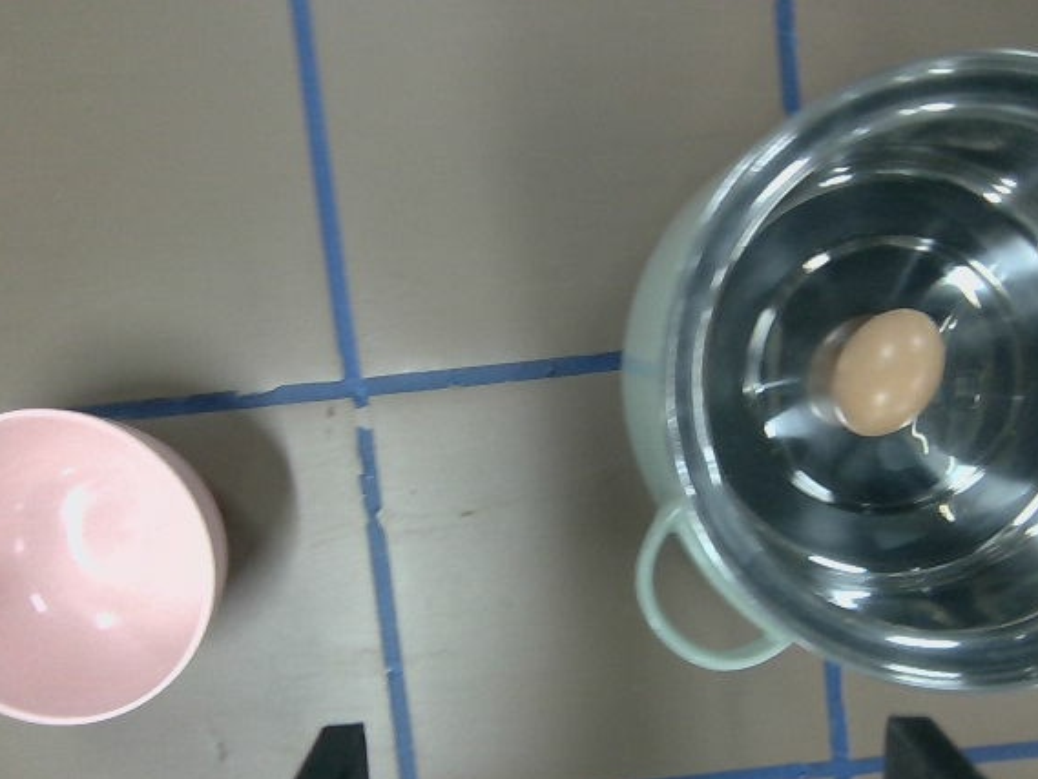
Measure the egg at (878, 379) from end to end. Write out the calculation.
Real span: about 5.8 cm
Edge pixels: (840, 418), (933, 325)
Apparent span = sqrt((933 - 840)^2 + (418 - 325)^2) = 132 px
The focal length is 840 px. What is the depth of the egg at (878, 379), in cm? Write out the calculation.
Distance from the camera = focal length * real span / apparent span = 840 * 5.8 / 132 = 36.9 cm
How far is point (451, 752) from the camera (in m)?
0.47
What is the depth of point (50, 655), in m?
0.43
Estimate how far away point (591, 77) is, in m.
0.44
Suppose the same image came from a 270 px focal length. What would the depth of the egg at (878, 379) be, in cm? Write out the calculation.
Distance from the camera = focal length * real span / apparent span = 270 * 5.8 / 132 = 11.9 cm
